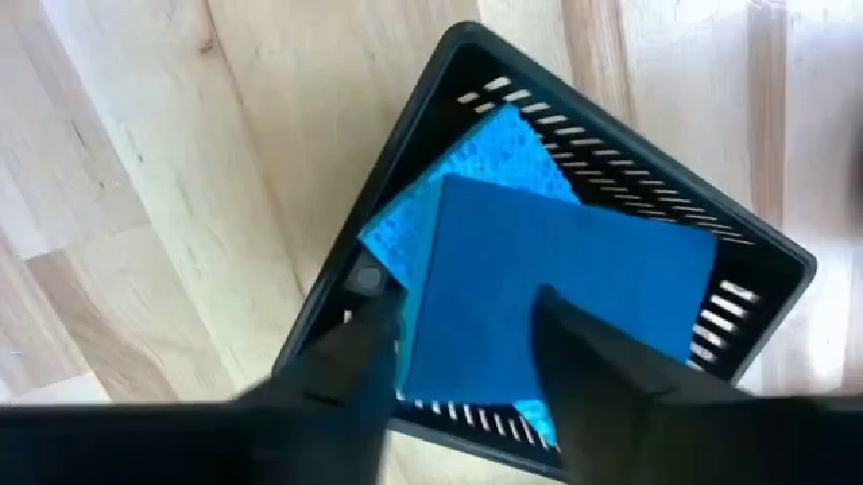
(1) gripper to the darker sponge at pixel (567, 270) move?? left right up down fwd back
Answer in m.
Solution: right 0.030 m; up 0.002 m; forward 0.024 m
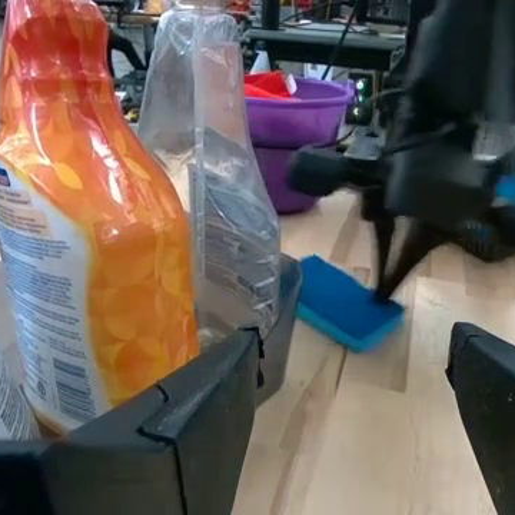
(2) gripper to the orange-and-white bottle at pixel (85, 215) move?? left right up down fwd back
Answer in m.
Solution: left 0.105 m; up 0.009 m; forward 0.086 m
